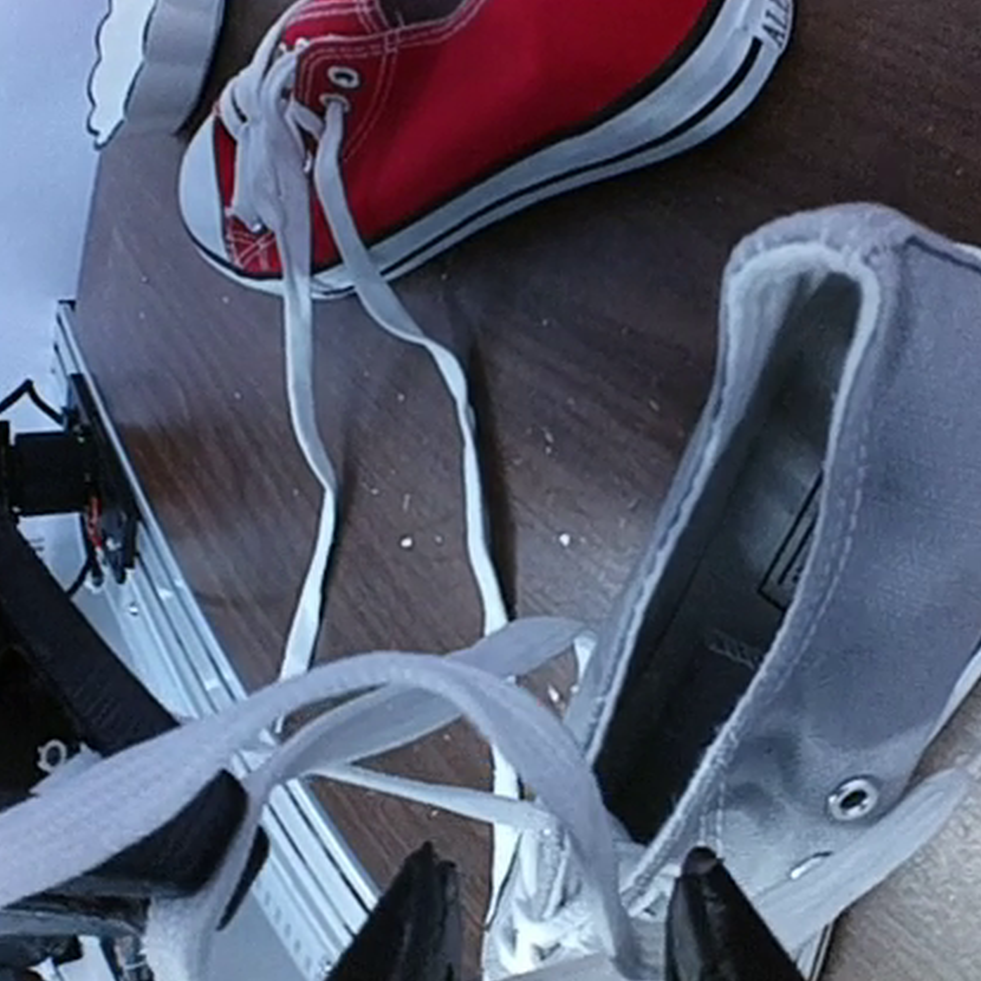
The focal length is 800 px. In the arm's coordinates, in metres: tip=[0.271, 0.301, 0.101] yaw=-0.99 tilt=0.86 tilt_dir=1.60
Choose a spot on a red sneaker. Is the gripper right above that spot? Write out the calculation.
Red sneaker: at (514, 60)
Where the gripper would land: (681, 819)
Gap right in the image ≈ -0.049 m
Gap up in the image ≈ 0.137 m
Image right, in the arm's axes = (cos(yaw), sin(yaw)) = (cos(-0.99), sin(-0.99)) = (0.549, -0.836)
Image up, in the arm's axes = (-sin(yaw), cos(yaw)) = (0.836, 0.549)
Move = gap right × image right + gap up × image up = -0.049 × (0.549, -0.836) + 0.137 × (0.836, 0.549) = (0.088, 0.116) m
Goal = tip + move = (0.271, 0.301) + (0.088, 0.116) = (0.359, 0.417) m
Distance to move = √(0.088² + 0.116²) = 0.146 m
Lined up (within 0.02 m)? 0.146 ≥ 0.02, so no
